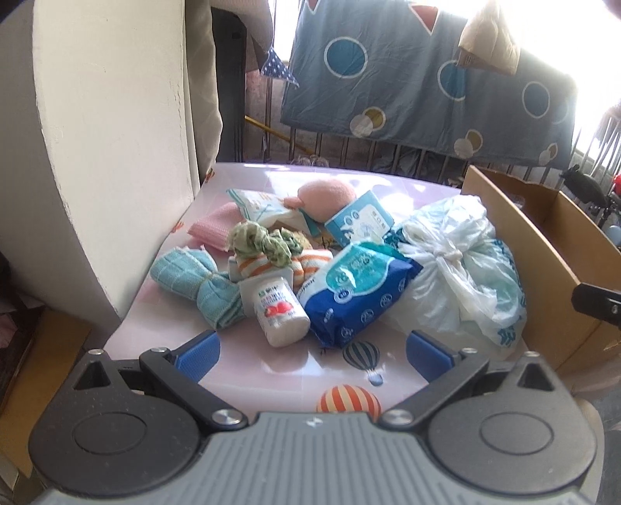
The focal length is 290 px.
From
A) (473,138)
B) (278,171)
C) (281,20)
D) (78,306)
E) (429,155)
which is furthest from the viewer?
(429,155)

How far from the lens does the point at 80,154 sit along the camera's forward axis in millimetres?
214

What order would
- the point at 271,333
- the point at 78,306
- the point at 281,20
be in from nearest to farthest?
the point at 271,333 → the point at 78,306 → the point at 281,20

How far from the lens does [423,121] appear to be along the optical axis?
4.316 ft

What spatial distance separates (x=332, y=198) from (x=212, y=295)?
0.760 feet

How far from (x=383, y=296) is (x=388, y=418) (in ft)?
0.80

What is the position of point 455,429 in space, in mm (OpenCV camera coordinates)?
(32, 37, 52)

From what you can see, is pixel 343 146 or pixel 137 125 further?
pixel 343 146

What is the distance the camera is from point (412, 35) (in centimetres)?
101.7

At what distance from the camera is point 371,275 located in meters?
0.31

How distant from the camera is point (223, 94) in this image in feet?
2.20

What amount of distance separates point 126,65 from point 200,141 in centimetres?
29.1

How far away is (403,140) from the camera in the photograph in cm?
140.9

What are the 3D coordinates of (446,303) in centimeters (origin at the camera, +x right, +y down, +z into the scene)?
(14.6, 4.2, 29.3)

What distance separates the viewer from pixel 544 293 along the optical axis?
0.932ft

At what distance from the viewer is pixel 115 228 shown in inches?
12.09

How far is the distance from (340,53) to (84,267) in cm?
141.1

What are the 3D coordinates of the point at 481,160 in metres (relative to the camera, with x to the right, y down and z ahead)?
(0.966, -0.604, 1.382)

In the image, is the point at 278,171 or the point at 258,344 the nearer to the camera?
the point at 258,344

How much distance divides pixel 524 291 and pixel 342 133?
4.391ft

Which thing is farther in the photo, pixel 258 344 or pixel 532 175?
pixel 532 175

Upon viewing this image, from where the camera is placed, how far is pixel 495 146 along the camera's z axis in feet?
4.28

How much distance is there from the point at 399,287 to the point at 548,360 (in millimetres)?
230
